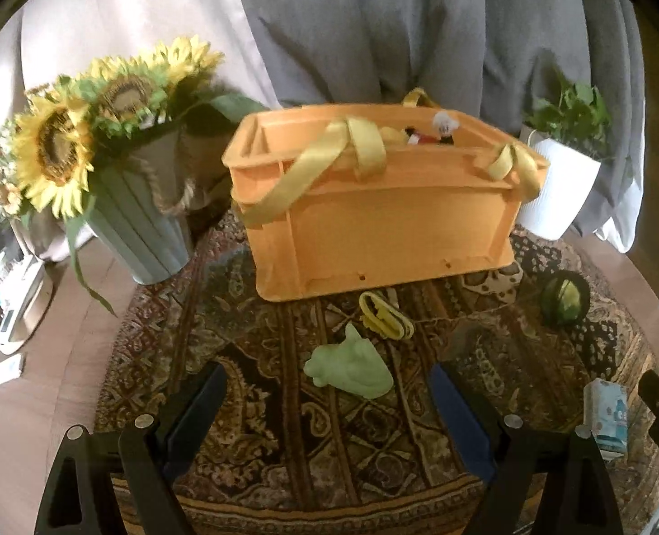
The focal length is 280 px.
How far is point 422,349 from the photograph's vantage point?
22.0 cm

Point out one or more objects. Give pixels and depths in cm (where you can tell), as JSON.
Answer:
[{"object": "yellow band", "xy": [386, 321]}, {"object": "pale green soft toy", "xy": [352, 370], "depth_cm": 16.9}, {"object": "orange crate", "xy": [390, 217], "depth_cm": 22.5}]

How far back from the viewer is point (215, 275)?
299mm

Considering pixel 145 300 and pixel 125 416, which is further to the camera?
pixel 145 300

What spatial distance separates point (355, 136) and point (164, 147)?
7.37 inches

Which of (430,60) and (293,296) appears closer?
(293,296)

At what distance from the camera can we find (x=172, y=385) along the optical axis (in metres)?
0.199

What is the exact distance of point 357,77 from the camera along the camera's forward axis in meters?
0.315

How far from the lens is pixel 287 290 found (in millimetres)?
255

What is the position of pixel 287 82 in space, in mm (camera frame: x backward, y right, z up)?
(-372, -66, 302)

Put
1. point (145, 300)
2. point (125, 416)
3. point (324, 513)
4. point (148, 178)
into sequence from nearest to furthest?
1. point (324, 513)
2. point (125, 416)
3. point (148, 178)
4. point (145, 300)

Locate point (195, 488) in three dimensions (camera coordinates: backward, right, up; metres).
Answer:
(-0.135, -0.099, -0.158)

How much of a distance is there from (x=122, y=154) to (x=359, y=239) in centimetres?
22.5

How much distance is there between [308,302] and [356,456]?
0.147 meters

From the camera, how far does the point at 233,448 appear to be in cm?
16.2

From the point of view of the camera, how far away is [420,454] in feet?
0.511

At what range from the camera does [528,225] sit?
13.77 inches
